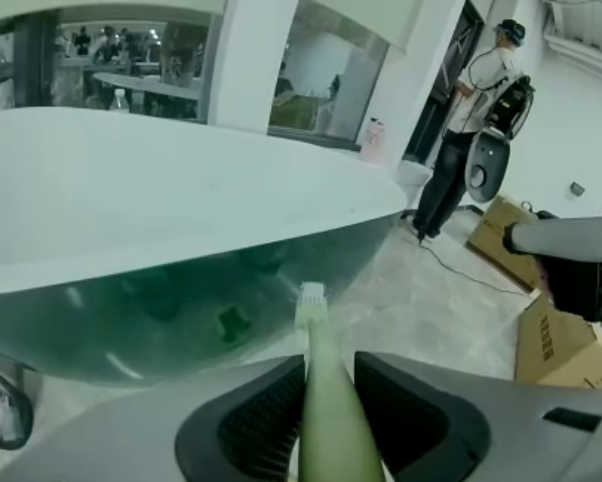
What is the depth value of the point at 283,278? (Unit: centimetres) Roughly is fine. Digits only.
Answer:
39
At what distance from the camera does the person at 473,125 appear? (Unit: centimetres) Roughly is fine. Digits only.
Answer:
104
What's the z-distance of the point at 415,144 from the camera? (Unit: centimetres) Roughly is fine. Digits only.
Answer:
186
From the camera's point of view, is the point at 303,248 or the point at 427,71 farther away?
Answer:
point at 427,71
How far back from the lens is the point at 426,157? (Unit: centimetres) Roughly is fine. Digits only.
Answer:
191
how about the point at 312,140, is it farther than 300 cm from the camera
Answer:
No.
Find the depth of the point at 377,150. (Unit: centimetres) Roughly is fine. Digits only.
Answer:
126
